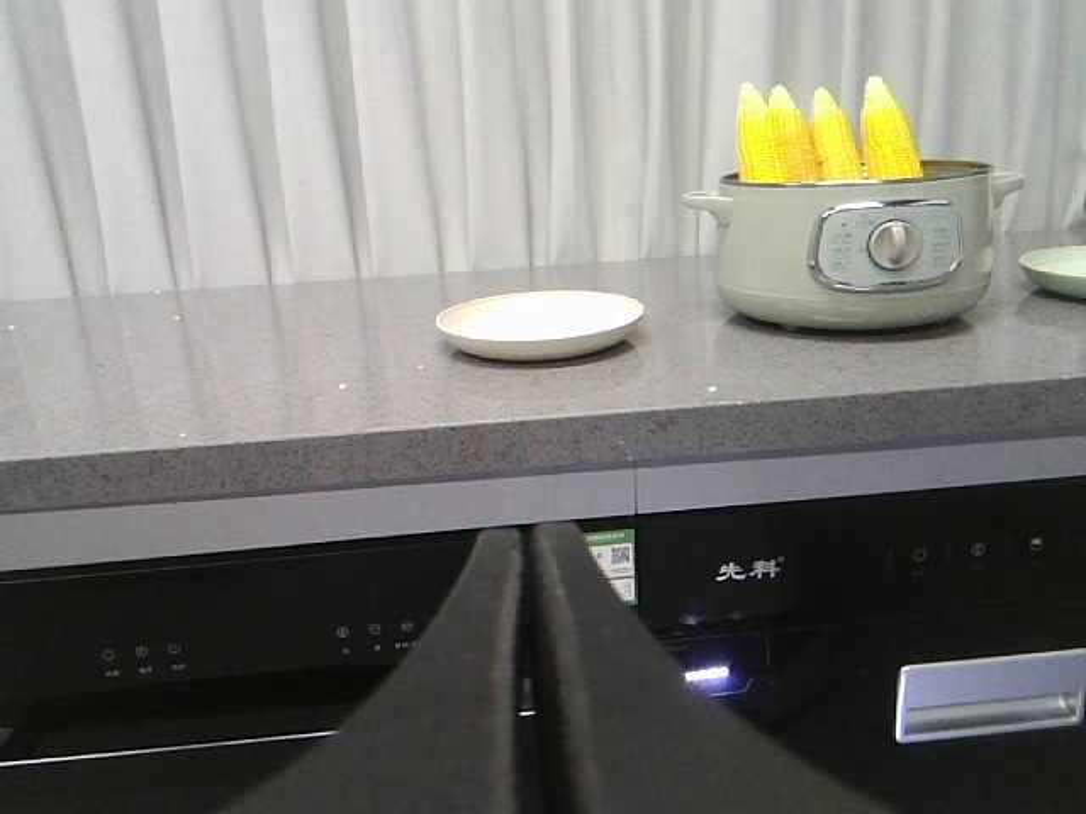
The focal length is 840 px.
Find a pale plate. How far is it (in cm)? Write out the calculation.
Position in the image: (530, 326)
Edges: (438, 325), (633, 325)
Span in pixels = 633 - 438 = 195 px
Actual span ≈ 18.8 cm
Depth = focal length × actual span / span in pixels = 840 × 18.8 / 195 = 81.0 cm
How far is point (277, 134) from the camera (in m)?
1.140
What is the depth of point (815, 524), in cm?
65.3
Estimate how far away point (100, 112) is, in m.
1.130
